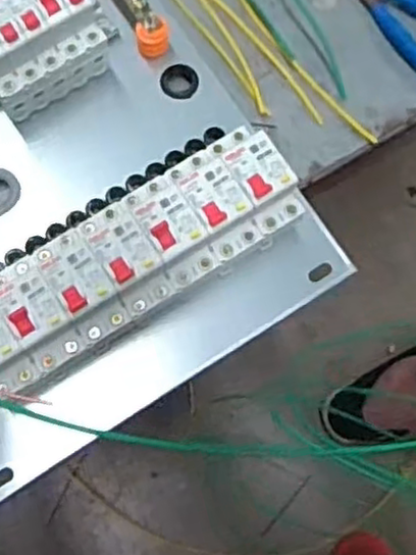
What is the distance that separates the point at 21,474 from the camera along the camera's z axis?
1.619 ft

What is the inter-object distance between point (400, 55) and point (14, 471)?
45.1 centimetres

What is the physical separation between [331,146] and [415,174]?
0.53 m

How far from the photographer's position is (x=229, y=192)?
48.3cm

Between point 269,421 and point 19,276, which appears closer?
point 19,276

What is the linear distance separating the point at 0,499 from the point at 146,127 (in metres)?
0.30

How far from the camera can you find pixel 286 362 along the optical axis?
97.2cm

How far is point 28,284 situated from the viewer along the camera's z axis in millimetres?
455

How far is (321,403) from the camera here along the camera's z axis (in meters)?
0.97

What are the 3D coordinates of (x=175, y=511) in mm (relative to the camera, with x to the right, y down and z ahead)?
(-42, 302, 920)

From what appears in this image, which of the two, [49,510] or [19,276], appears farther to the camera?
[49,510]

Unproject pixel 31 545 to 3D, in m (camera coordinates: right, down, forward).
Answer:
(-0.218, 0.330, 0.865)

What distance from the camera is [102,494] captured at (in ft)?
2.96

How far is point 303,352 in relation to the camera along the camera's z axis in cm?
97.9

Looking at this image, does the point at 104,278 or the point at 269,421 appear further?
the point at 269,421

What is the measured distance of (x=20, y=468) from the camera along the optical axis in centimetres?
49.4

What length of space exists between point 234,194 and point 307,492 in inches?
22.64

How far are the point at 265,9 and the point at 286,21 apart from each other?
0.02 metres

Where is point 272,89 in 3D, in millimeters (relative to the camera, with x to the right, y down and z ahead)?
(51, -150, 591)

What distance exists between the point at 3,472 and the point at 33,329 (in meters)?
0.12

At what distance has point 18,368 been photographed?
46.1cm
